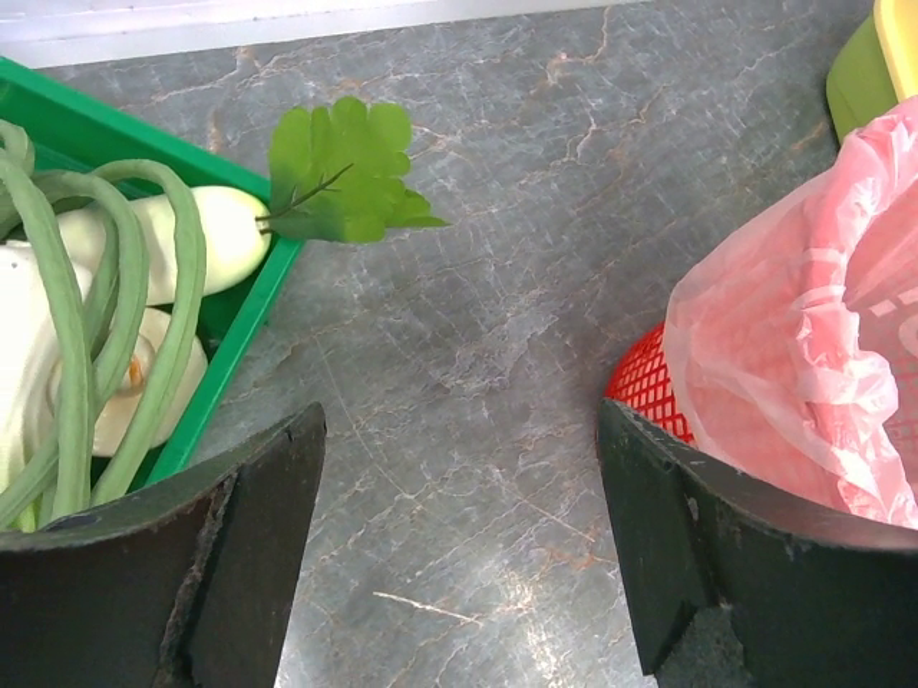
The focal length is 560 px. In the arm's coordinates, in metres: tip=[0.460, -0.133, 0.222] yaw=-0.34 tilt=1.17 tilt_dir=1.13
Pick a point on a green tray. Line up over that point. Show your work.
Green tray: pixel (78, 132)
Where the gripper would land: (384, 472)
Gap right in the image ≈ -0.176 m
Gap up in the image ≈ 0.173 m
Image right, in the arm's axes = (cos(yaw), sin(yaw)) = (cos(-0.34), sin(-0.34)) = (0.943, -0.333)
Image up, in the arm's axes = (-sin(yaw), cos(yaw)) = (0.333, 0.943)
Move = gap right × image right + gap up × image up = -0.176 × (0.943, -0.333) + 0.173 × (0.333, 0.943) = (-0.108, 0.222) m
Target = tip + move = (0.460, -0.133) + (-0.108, 0.222) = (0.352, 0.089) m
Distance to move = √((-0.108)² + 0.222²) = 0.247 m
Lined up before the move (within 0.02 m)? 0.247 ≥ 0.02, so no
